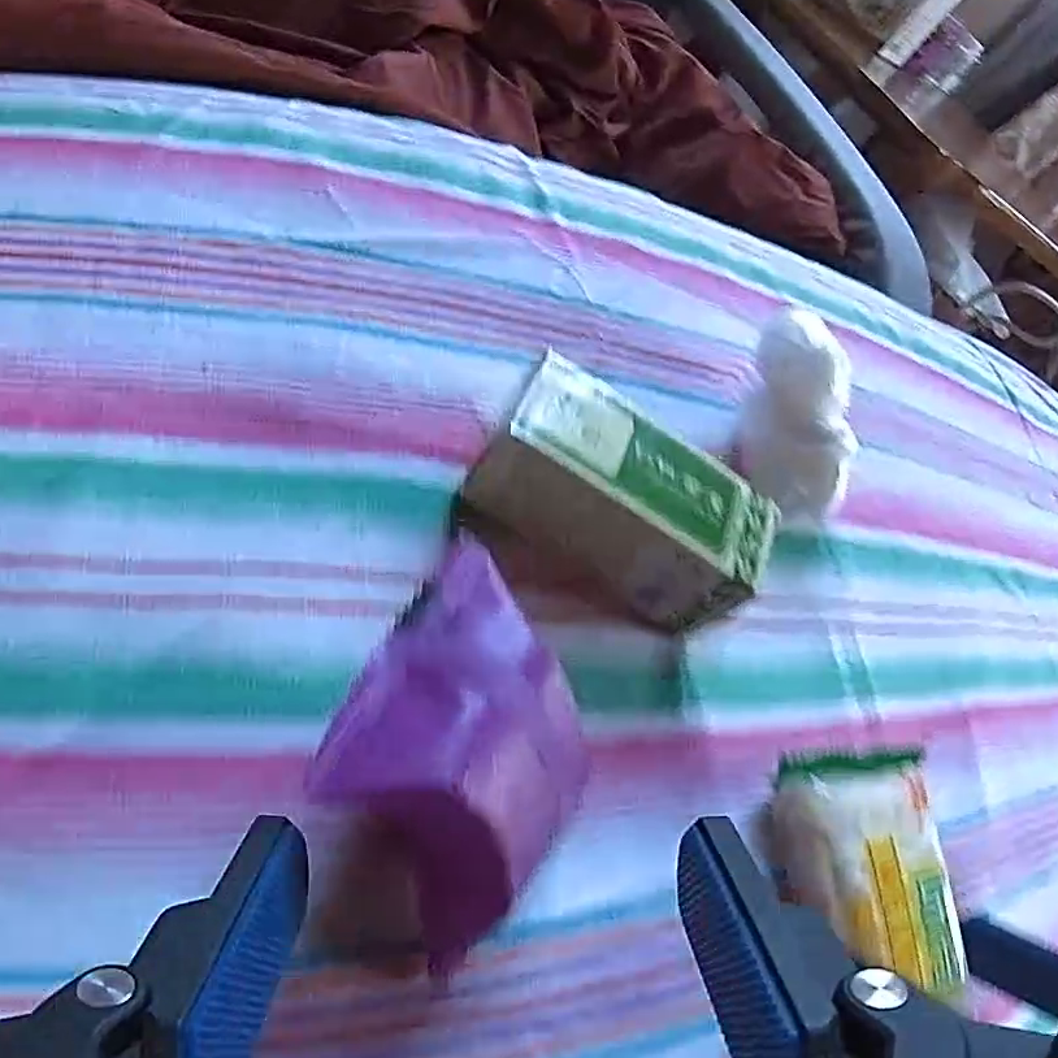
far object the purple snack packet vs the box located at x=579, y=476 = The box
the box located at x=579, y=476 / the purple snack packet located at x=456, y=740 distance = 7.5 centimetres
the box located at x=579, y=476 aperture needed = 3.8 centimetres
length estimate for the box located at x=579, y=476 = 6.9 centimetres
